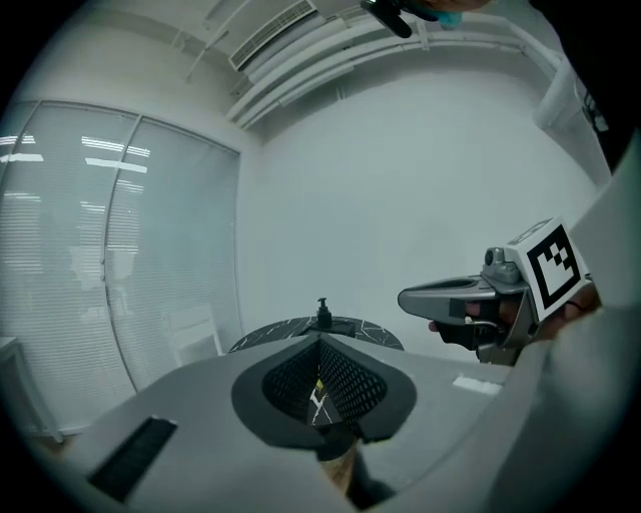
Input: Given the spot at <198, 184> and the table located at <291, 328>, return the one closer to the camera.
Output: the table located at <291, 328>
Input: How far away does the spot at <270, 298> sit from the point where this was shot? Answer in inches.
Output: 57.5 inches
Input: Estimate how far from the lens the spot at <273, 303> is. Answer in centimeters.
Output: 143.5 centimeters
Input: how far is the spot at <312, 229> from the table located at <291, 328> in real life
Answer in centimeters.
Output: 75.7 centimeters
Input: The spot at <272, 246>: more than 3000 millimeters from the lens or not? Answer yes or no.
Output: no
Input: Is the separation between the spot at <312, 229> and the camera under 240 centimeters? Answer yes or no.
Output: yes
